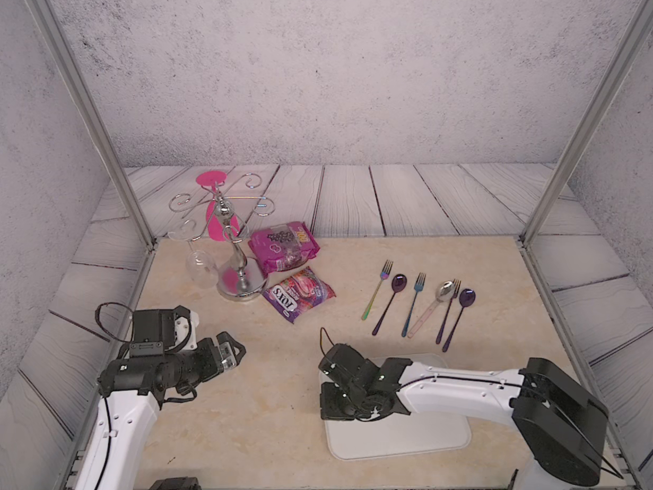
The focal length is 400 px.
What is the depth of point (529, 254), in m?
1.253
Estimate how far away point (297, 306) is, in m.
1.045
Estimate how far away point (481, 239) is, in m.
1.249
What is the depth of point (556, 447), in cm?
44.3
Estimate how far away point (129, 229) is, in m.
1.198
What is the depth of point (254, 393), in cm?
91.6
